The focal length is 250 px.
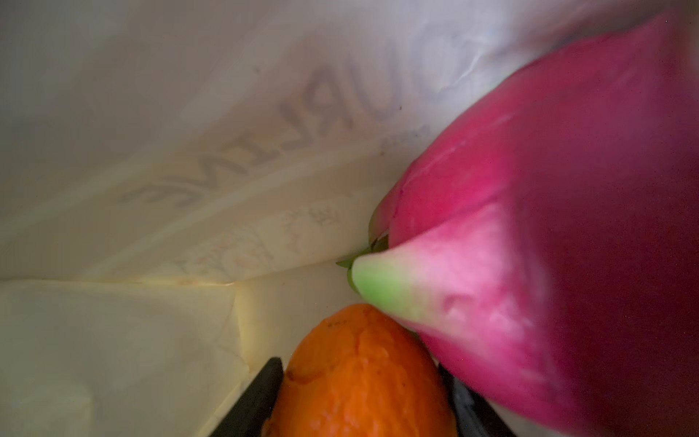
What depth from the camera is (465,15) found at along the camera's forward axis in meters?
0.05

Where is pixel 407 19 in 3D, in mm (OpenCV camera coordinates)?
(10, -37, 46)

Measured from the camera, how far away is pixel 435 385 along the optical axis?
2.68 inches

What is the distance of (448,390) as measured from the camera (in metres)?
0.07

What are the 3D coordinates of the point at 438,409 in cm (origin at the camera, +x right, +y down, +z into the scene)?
(2.2, 4.6, 6.6)

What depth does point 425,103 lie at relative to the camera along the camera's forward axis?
5.9cm

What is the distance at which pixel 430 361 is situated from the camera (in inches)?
2.87

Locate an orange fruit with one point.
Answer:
[363, 378]

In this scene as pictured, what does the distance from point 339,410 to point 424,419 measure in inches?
0.84

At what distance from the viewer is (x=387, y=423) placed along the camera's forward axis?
5.5 centimetres

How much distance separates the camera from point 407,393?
0.199 feet

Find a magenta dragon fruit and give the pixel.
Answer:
[548,227]

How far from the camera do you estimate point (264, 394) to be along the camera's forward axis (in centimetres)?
6.7

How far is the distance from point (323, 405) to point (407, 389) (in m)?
0.02
